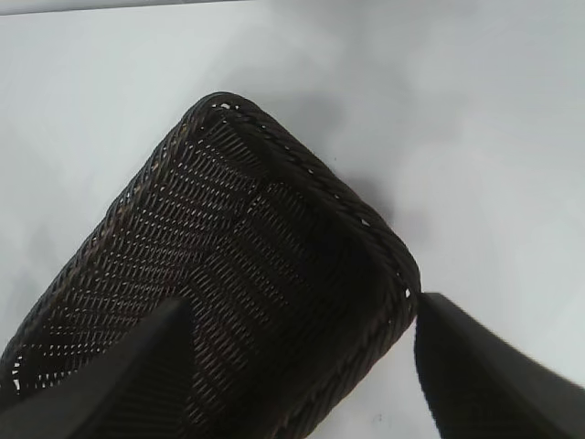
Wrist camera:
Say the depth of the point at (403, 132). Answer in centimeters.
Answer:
Roughly 36.1 centimeters.
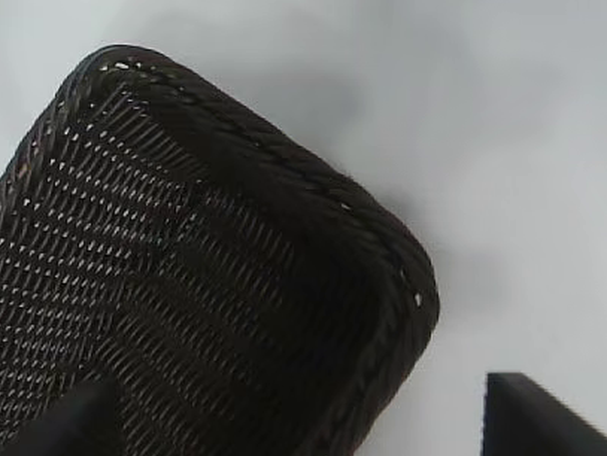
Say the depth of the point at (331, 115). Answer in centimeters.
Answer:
Roughly 39.5 centimeters.
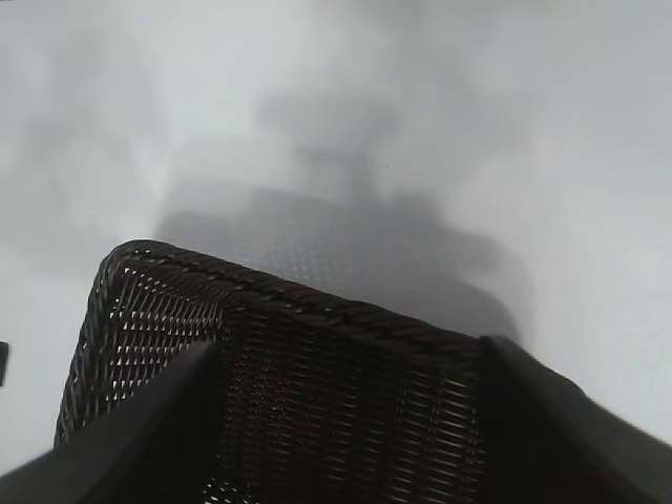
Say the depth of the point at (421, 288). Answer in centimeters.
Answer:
Roughly 35.0 centimeters.
